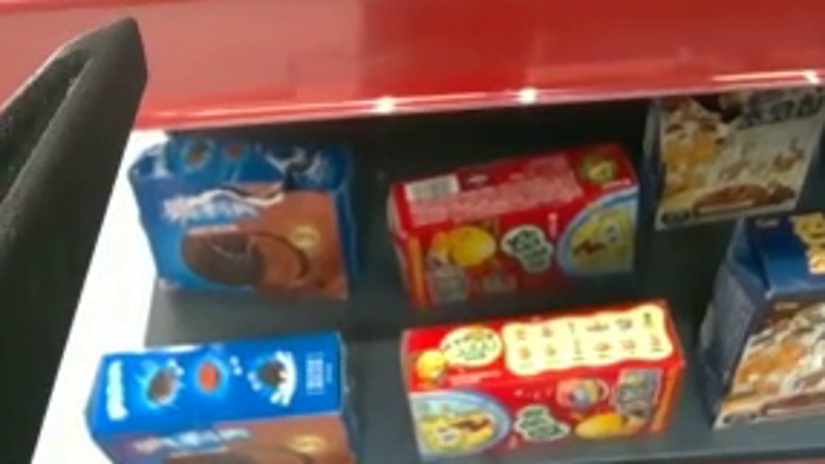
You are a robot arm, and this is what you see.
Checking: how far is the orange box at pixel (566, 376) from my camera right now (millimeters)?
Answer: About 498 mm.
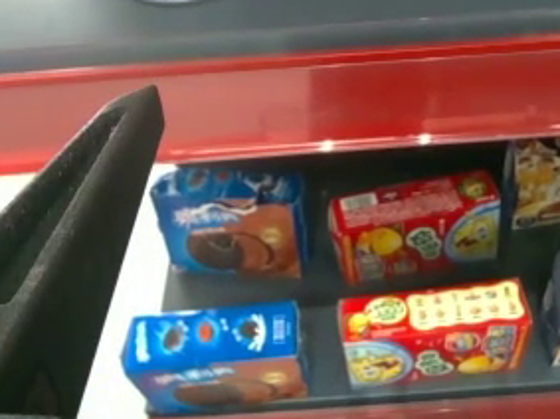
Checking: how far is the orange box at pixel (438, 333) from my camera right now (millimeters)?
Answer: About 498 mm.
